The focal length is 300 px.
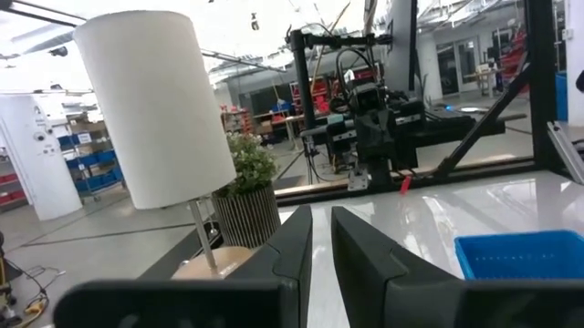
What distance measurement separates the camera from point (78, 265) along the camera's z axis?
2.486 meters

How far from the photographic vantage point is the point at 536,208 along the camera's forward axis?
479 millimetres

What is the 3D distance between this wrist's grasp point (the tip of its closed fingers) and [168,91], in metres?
0.339

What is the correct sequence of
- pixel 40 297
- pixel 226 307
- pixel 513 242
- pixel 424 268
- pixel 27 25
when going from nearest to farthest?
1. pixel 226 307
2. pixel 424 268
3. pixel 513 242
4. pixel 40 297
5. pixel 27 25

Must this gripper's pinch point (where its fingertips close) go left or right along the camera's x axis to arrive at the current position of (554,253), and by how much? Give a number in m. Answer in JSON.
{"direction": "right", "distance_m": 0.260}

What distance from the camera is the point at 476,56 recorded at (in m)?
3.900

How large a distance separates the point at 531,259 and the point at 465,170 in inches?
15.48

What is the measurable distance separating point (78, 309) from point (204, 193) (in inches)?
15.19

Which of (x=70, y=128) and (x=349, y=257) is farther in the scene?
(x=70, y=128)

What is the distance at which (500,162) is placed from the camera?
0.647 meters

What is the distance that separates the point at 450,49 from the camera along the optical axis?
3.900 meters

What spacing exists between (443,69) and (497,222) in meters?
4.134

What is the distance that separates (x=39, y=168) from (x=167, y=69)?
4.690 m

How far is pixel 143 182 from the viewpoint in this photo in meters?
0.395

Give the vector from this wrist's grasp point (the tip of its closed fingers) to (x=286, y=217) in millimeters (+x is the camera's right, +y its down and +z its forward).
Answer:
(-30, 98, 579)

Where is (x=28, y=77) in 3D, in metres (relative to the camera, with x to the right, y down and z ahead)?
(-3.617, -1.212, 3.979)

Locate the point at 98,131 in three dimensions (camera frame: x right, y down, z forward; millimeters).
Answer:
(-3024, -542, 4508)

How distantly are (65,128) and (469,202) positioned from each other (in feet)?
16.938

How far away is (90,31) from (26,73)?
507.5 cm

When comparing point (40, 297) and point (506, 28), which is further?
point (506, 28)

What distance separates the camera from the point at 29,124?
376.1 cm

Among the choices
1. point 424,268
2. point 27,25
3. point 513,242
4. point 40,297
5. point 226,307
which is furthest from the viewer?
point 27,25

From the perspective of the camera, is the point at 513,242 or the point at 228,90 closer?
the point at 513,242

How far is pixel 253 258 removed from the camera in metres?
0.067

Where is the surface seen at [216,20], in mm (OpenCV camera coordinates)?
(-1158, -2180, 4370)

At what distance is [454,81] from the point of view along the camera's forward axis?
396.6cm

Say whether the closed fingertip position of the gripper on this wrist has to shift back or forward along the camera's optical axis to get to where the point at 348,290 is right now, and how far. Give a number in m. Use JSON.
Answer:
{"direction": "back", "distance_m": 0.028}
